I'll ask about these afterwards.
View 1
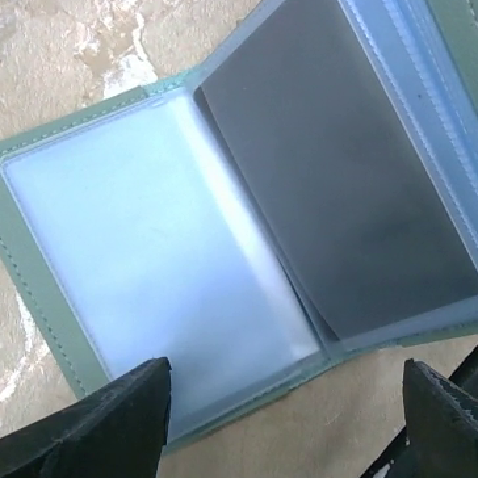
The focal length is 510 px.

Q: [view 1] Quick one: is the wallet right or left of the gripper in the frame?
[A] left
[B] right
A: [B] right
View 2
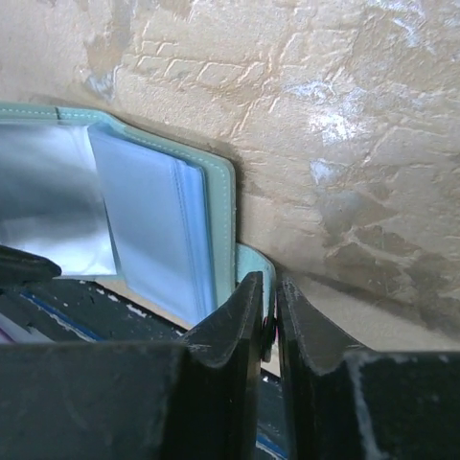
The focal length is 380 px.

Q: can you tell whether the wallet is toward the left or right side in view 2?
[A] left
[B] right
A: [A] left
